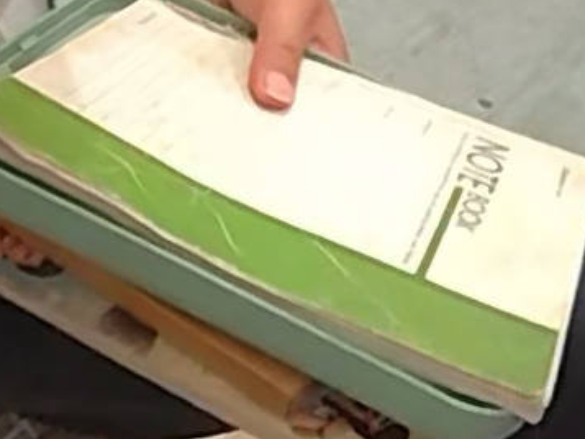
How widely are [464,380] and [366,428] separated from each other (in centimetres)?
5.5

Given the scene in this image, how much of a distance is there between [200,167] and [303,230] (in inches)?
1.69

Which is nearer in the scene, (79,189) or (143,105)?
(79,189)

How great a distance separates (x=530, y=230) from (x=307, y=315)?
3.92 inches

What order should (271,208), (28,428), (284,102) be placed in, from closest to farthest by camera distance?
1. (271,208)
2. (284,102)
3. (28,428)

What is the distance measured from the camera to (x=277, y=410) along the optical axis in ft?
1.121

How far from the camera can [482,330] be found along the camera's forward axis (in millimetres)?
315

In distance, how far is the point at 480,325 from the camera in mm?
317

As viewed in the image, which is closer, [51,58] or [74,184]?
[74,184]

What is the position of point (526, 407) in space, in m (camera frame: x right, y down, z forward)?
(0.067, 0.054, 0.298)

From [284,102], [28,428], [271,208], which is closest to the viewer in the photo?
[271,208]

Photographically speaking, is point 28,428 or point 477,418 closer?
point 477,418

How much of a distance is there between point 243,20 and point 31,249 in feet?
0.441

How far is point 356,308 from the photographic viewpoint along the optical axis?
0.310 metres

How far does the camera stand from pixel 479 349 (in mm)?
307

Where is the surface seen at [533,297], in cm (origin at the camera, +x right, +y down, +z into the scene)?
(7.7, 2.5, 33.1)

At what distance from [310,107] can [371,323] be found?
4.97 inches

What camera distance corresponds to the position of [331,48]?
1.423 feet

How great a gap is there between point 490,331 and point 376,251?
45mm

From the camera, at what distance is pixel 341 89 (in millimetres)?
417

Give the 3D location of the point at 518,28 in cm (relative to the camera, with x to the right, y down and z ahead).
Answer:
(28.2, -23.8, 128.4)

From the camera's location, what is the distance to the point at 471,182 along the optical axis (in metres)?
0.372

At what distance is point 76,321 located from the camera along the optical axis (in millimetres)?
353
